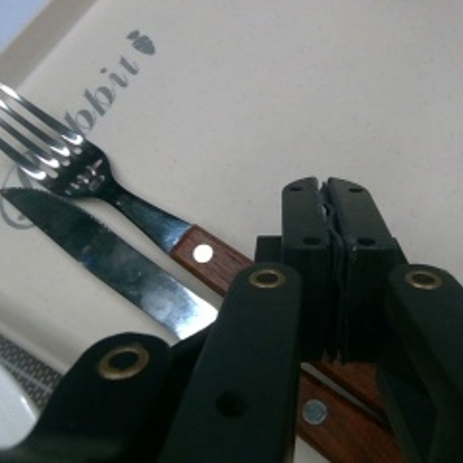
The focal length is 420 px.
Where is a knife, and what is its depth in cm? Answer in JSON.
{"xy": [107, 255], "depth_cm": 14.1}
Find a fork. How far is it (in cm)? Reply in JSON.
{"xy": [62, 159], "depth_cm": 16.3}
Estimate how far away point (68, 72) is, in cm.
18.7
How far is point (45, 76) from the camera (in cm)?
18.8
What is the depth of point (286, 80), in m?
0.17
